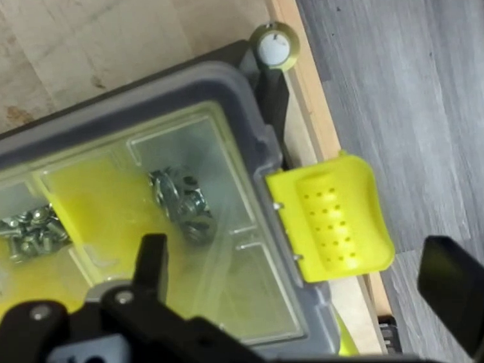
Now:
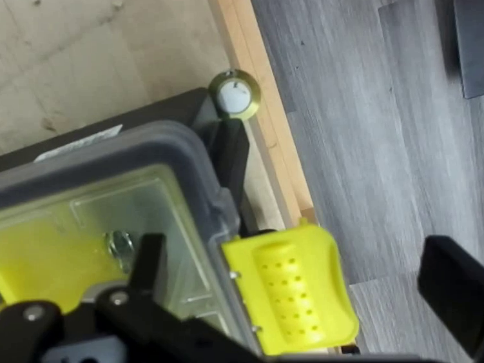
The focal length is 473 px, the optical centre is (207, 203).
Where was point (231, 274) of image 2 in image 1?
[275, 206]
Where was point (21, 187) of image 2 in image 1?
[84, 127]
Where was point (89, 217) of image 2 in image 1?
[144, 156]
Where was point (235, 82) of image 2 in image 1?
[275, 34]
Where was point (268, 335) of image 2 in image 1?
[309, 263]
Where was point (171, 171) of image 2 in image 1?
[220, 107]
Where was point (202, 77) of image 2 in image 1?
[242, 30]
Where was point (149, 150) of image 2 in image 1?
[199, 88]
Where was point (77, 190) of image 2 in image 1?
[133, 129]
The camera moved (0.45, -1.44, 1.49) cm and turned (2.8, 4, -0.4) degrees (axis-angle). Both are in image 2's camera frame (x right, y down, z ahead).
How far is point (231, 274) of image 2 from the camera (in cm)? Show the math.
Match in image 1: (275, 206)
Lens distortion: small
With the camera's turn undone = (275, 206) rotated by (-2.8, -4, 0.4) degrees = (242, 229)
Disparity in y = 229 - 274 = -45 px
Pixels from centre = 229 - 203 = 26 px
Depth = (focal length · move down - pixels from centre · move ahead) / disparity = (473 · (-1.44) - 26 · 1.49) / (-45) = (-681.12 - 38.74) / (-45) = -719.86 / (-45) = 16.0 cm
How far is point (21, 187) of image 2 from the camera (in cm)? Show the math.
Match in image 1: (84, 127)
Lens distortion: small
With the camera's turn undone = (84, 127) rotated by (-2.8, -4, 0.4) degrees = (49, 148)
Disparity in y = 148 - 187 = -39 px
Pixels from centre = 148 - 203 = -55 px
Depth = (focal length · move down - pixels from centre · move ahead) / disparity = (473 · (-1.44) - (-55) · 1.49) / (-39) = (-681.12 - (-81.95)) / (-39) = -599.17 / (-39) = 15.4 cm
